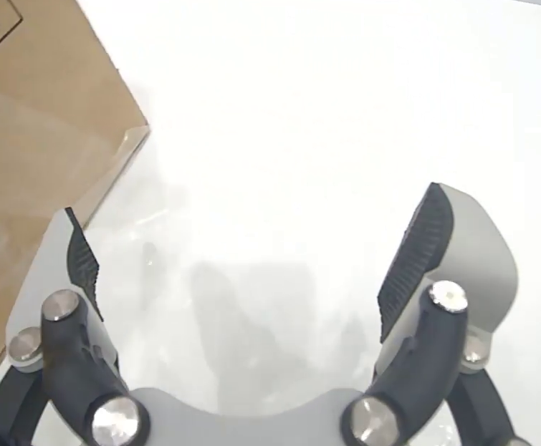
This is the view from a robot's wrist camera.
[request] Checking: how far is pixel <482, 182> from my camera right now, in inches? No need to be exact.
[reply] 8 inches
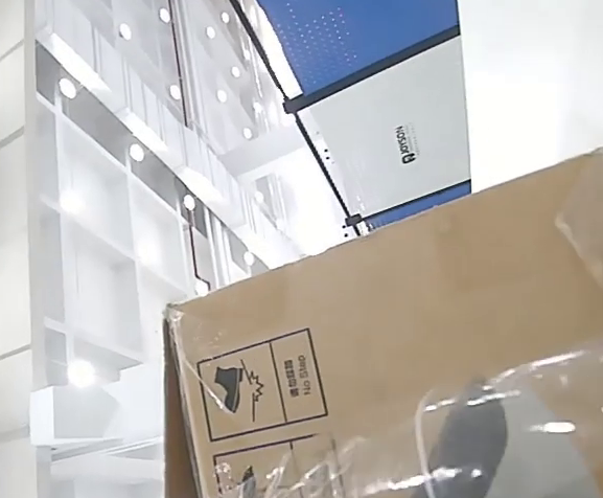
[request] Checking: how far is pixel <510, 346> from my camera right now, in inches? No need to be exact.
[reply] 6 inches
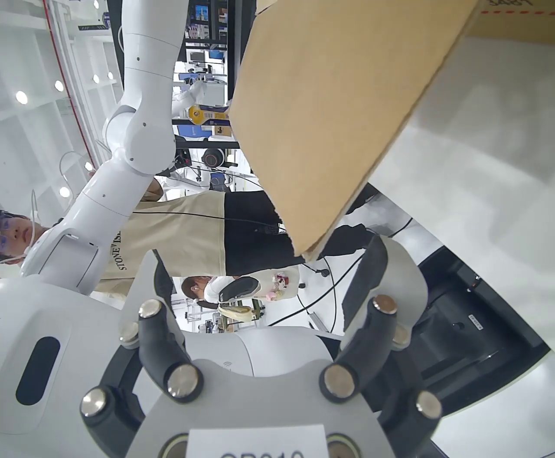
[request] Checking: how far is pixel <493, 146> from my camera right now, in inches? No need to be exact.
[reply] 7 inches
